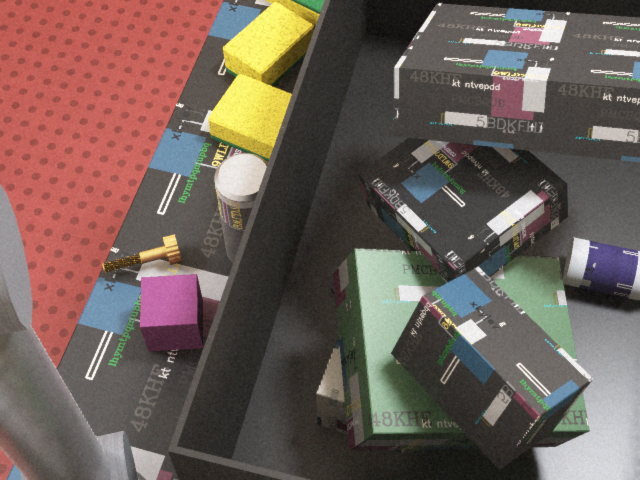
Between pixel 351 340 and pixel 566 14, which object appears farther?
pixel 566 14

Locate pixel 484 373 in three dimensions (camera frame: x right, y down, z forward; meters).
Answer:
(0.118, 0.096, 0.773)

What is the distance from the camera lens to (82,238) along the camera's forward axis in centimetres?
192.0

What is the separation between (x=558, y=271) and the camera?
3.077 ft

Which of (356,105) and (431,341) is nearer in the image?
(431,341)

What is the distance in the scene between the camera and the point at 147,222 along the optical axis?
1.10 metres

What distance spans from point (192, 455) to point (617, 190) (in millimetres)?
577

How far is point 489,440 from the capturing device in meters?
0.79

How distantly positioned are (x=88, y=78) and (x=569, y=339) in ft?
4.68

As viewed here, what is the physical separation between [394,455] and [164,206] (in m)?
0.35

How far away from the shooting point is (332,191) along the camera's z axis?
43.84 inches

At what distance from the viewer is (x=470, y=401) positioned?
2.602 feet

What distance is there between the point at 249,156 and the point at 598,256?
1.125 feet

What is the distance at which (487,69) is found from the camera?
0.83 m

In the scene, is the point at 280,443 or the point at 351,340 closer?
the point at 351,340

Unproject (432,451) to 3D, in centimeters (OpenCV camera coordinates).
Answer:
(10.1, 19.1, 96.7)

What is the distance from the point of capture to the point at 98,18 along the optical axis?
219.0cm
